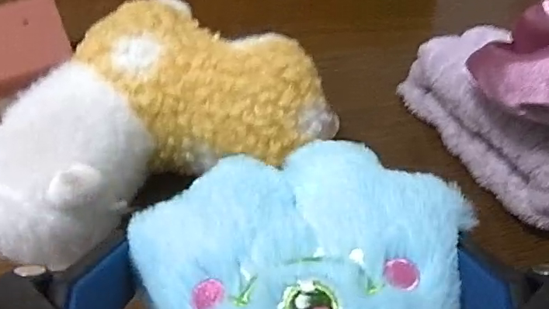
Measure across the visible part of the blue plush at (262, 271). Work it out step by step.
Physical size ≈ 7.3 cm
Edges: (135, 273), (457, 269)
Size in pixels = √((457 − 135)² + (273 − 269)²) = 322 px
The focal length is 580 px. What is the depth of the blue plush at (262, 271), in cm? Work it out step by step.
Distance from the camera = focal length × physical size / size in pixels = 580 × 7.3 / 322 = 13.1 cm
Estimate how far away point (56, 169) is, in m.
0.17
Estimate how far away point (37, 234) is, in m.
0.16
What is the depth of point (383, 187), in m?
0.14
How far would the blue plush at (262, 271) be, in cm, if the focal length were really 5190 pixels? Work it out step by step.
Distance from the camera = focal length × physical size / size in pixels = 5190 × 7.3 / 322 = 117.7 cm
